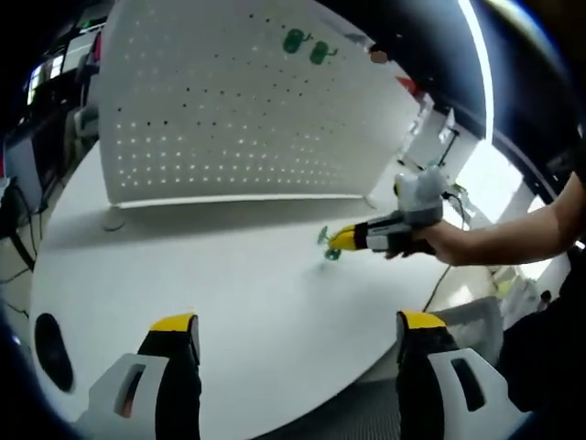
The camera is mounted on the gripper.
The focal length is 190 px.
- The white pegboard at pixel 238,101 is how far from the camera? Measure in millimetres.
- 243 millimetres
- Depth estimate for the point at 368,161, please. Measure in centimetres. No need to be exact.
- 50 centimetres
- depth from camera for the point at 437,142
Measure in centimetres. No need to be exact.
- 376 centimetres
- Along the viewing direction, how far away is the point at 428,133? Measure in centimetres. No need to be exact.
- 389 centimetres
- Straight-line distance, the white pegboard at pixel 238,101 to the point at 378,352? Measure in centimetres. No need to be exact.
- 44 centimetres
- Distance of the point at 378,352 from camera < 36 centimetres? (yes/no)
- Yes
